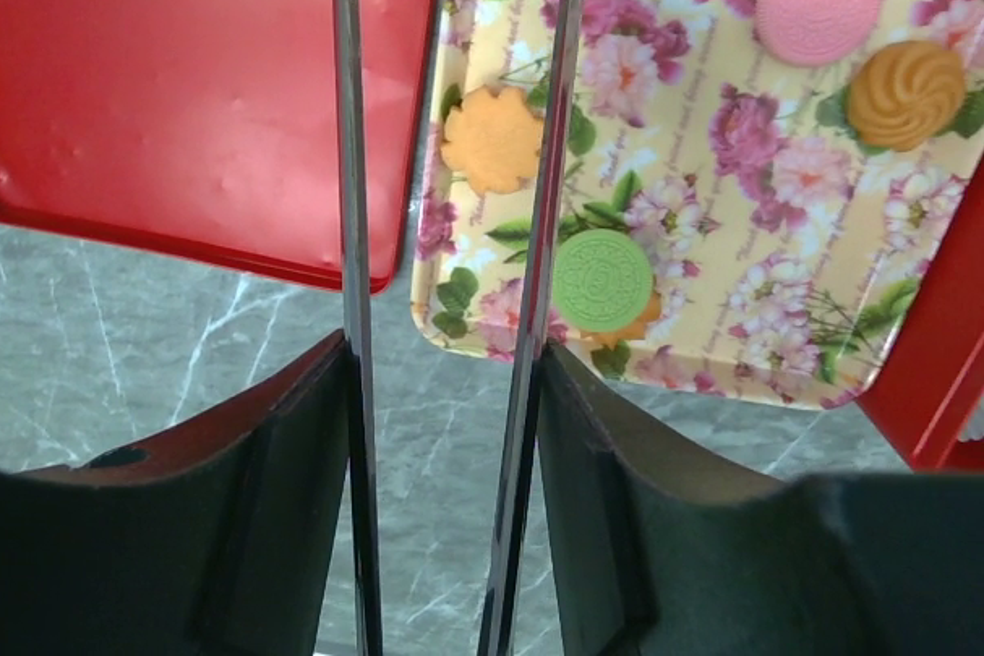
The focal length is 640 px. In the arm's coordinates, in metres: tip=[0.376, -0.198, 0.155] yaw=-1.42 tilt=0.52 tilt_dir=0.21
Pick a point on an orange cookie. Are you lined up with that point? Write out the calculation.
Orange cookie: pixel (492, 133)
Going straight down, the gripper lands at: (473, 199)
Offset right in the image ≈ 0.008 m
Offset up in the image ≈ 0.031 m
Image right, in the arm's axes = (cos(yaw), sin(yaw)) = (cos(-1.42), sin(-1.42)) = (0.150, -0.989)
Image up, in the arm's axes = (-sin(yaw), cos(yaw)) = (0.989, 0.150)
Move = offset right * image right + offset up * image up = 0.008 * (0.150, -0.989) + 0.031 * (0.989, 0.150) = (0.032, -0.003) m
Target = tip + move = (0.376, -0.198) + (0.032, -0.003) = (0.408, -0.201) m
Length of the move = sqrt(0.032^2 + (-0.003)^2) = 0.032 m
Lined up (within 0.02 m)? 0.032 >= 0.02, so no
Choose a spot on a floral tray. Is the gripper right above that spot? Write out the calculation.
Floral tray: pixel (790, 238)
Going straight down, the gripper lands at: (473, 199)
Offset right in the image ≈ 0.138 m
Offset up in the image ≈ -0.014 m
Image right, in the arm's axes = (cos(yaw), sin(yaw)) = (cos(-1.42), sin(-1.42)) = (0.150, -0.989)
Image up, in the arm's axes = (-sin(yaw), cos(yaw)) = (0.989, 0.150)
Move = offset right * image right + offset up * image up = 0.138 * (0.150, -0.989) + (-0.014) * (0.989, 0.150) = (0.007, -0.139) m
Target = tip + move = (0.376, -0.198) + (0.007, -0.139) = (0.383, -0.337) m
Length of the move = sqrt(0.007^2 + (-0.139)^2) = 0.139 m
Lined up (within 0.02 m)? 0.139 >= 0.02, so no
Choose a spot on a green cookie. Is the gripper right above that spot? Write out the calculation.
Green cookie: pixel (602, 271)
Going straight down, the gripper lands at: (473, 199)
Offset right in the image ≈ 0.056 m
Offset up in the image ≈ -0.026 m
Image right, in the arm's axes = (cos(yaw), sin(yaw)) = (cos(-1.42), sin(-1.42)) = (0.150, -0.989)
Image up, in the arm's axes = (-sin(yaw), cos(yaw)) = (0.989, 0.150)
Move = offset right * image right + offset up * image up = 0.056 * (0.150, -0.989) + (-0.026) * (0.989, 0.150) = (-0.017, -0.059) m
Target = tip + move = (0.376, -0.198) + (-0.017, -0.059) = (0.359, -0.257) m
Length of the move = sqrt((-0.017)^2 + (-0.059)^2) = 0.061 m
Lined up (within 0.02 m)? 0.061 >= 0.02, so no
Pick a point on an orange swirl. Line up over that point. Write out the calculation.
Orange swirl: pixel (908, 89)
Going straight down, the gripper lands at: (473, 199)
Offset right in the image ≈ 0.165 m
Offset up in the image ≈ 0.051 m
Image right, in the arm's axes = (cos(yaw), sin(yaw)) = (cos(-1.42), sin(-1.42)) = (0.150, -0.989)
Image up, in the arm's axes = (-sin(yaw), cos(yaw)) = (0.989, 0.150)
Move = offset right * image right + offset up * image up = 0.165 * (0.150, -0.989) + 0.051 * (0.989, 0.150) = (0.075, -0.156) m
Target = tip + move = (0.376, -0.198) + (0.075, -0.156) = (0.451, -0.354) m
Length of the move = sqrt(0.075^2 + (-0.156)^2) = 0.173 m
Lined up to begin with (within 0.02 m)? 0.173 >= 0.02, so no
